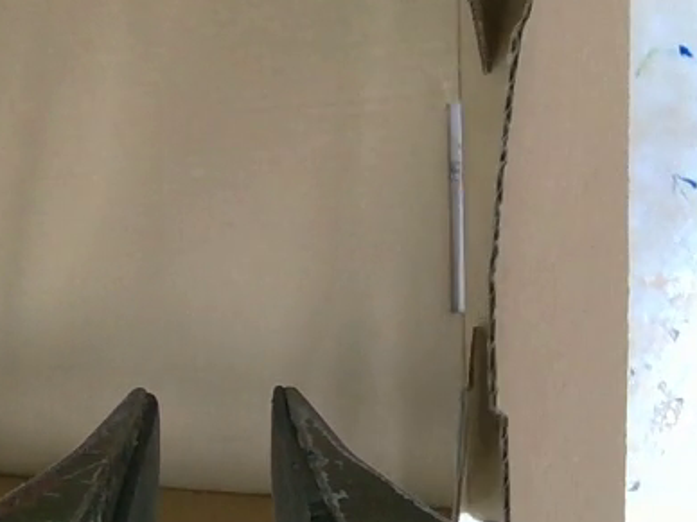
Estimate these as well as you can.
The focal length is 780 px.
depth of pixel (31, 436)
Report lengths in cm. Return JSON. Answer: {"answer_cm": 25.9}
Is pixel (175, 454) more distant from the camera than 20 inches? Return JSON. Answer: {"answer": false}
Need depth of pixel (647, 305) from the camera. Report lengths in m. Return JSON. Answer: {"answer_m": 0.224}
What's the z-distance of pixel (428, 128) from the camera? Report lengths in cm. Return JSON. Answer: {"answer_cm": 23.1}
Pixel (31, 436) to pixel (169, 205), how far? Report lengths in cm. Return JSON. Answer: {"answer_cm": 9.8}
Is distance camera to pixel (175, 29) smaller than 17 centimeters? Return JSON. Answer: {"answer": false}
